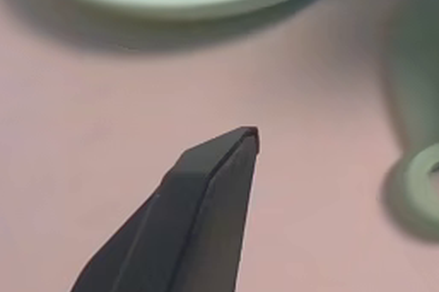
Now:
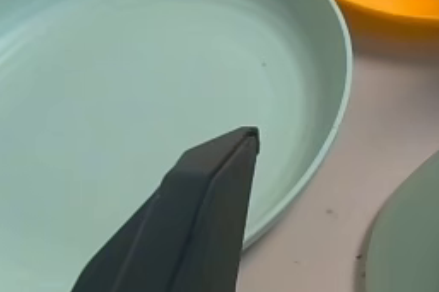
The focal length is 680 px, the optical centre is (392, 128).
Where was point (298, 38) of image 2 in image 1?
out of view
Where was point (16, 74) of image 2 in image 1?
out of view
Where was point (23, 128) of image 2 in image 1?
out of view
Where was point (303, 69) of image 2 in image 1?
out of view
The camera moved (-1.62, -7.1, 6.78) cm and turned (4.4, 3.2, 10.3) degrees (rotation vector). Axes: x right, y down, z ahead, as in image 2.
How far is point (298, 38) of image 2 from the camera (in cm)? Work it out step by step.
In image 1: out of view, so can't triangulate
Depth by eye ≈ 32.8 cm
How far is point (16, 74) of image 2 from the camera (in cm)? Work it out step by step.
In image 1: out of view, so can't triangulate
Depth by eye ≈ 32.9 cm
